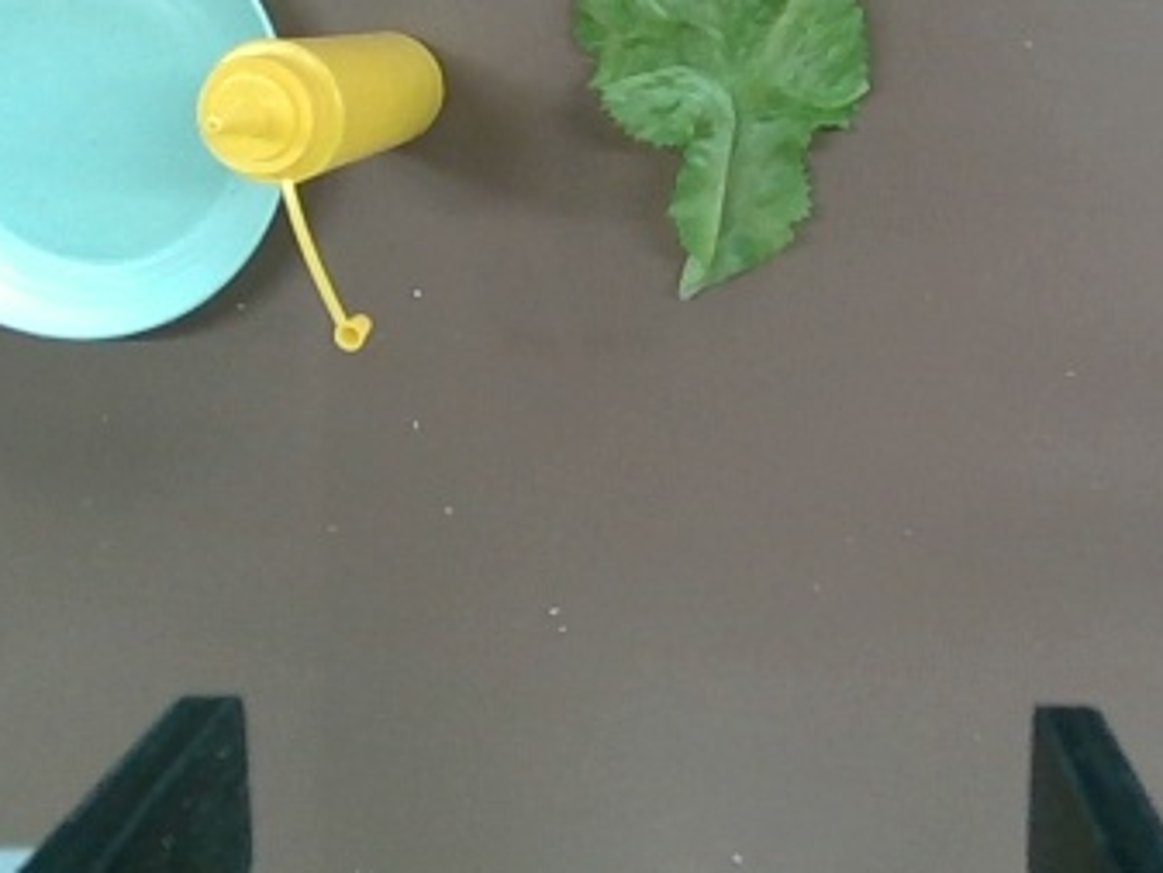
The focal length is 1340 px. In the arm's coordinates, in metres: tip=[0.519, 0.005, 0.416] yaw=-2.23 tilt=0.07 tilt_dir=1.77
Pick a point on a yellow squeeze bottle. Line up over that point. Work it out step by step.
Yellow squeeze bottle: pixel (291, 108)
Spot straight below the gripper: (749, 228)
Offset right in the image ~ -0.138 m
Offset up in the image ~ 0.061 m
Image right, in the arm's axes = (cos(yaw), sin(yaw)) = (cos(-2.23), sin(-2.23)) = (-0.612, -0.790)
Image up, in the arm's axes = (-sin(yaw), cos(yaw)) = (0.790, -0.612)
Move = offset right * image right + offset up * image up = -0.138 * (-0.612, -0.790) + 0.061 * (0.790, -0.612) = (0.133, 0.072) m
Goal = tip + move = (0.519, 0.005) + (0.133, 0.072) = (0.652, 0.077) m
Distance to move = sqrt(0.133**2 + 0.072**2) = 0.151 m
Lined up before moving (within 0.02 m)? 0.151 >= 0.02, so no
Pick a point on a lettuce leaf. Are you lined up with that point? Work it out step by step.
Lettuce leaf: pixel (719, 22)
Spot straight below the gripper: (749, 228)
Offset right in the image ~ -0.011 m
Offset up in the image ~ 0.086 m
Image right, in the arm's axes = (cos(yaw), sin(yaw)) = (cos(-2.23), sin(-2.23)) = (-0.612, -0.790)
Image up, in the arm's axes = (-sin(yaw), cos(yaw)) = (0.790, -0.612)
Move = offset right * image right + offset up * image up = -0.011 * (-0.612, -0.790) + 0.086 * (0.790, -0.612) = (0.075, -0.044) m
Goal = tip + move = (0.519, 0.005) + (0.075, -0.044) = (0.594, -0.039) m
Distance to move = sqrt(0.075**2 + (-0.044)**2) = 0.087 m
Lined up (within 0.02 m)? 0.087 >= 0.02, so no
